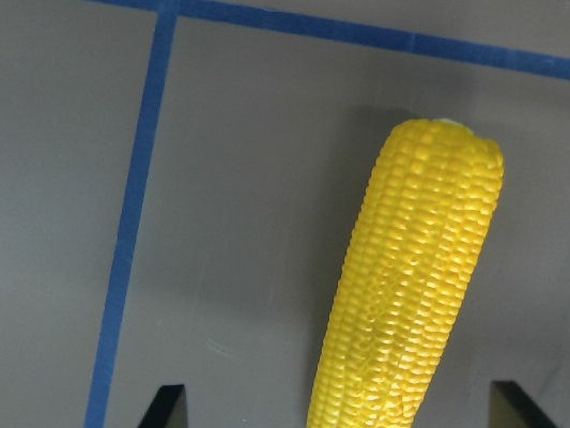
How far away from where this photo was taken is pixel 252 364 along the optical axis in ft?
0.778

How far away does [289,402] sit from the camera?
0.236 meters

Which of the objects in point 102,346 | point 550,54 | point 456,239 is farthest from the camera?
point 102,346

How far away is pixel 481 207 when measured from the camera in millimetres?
186

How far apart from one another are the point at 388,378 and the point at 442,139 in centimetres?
9.4

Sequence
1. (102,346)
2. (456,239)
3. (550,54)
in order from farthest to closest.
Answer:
(102,346), (550,54), (456,239)

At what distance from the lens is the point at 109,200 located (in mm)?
242

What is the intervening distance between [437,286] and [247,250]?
91mm

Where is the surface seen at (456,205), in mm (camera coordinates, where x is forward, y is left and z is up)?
(184, -64, 3)

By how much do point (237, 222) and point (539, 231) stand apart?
0.140 m

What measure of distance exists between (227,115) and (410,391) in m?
0.146

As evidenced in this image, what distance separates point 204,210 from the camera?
0.780ft

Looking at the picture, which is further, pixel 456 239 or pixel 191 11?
pixel 191 11

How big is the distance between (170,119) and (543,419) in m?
0.193

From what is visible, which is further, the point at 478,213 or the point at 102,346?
the point at 102,346

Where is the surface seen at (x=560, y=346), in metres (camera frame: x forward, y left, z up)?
(0.224, -0.127, -0.061)

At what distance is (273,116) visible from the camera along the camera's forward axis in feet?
0.769

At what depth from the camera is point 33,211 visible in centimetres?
24.5

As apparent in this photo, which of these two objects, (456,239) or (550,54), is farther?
(550,54)

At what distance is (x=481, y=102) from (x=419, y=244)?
85 millimetres

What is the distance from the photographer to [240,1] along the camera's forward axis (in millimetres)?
235

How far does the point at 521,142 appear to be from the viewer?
0.225 metres

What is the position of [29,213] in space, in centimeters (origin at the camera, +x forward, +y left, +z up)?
(24.5, 12.5, 0.0)
